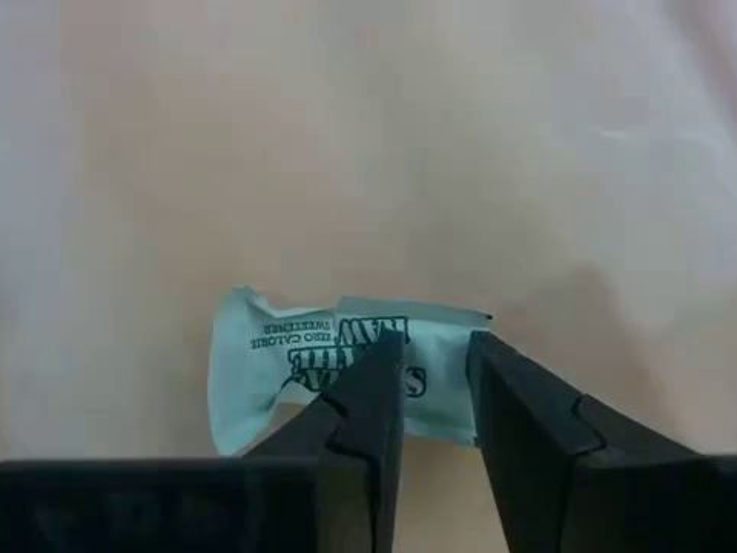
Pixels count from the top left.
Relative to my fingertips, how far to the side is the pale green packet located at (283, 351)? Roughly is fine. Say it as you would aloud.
left: three centimetres
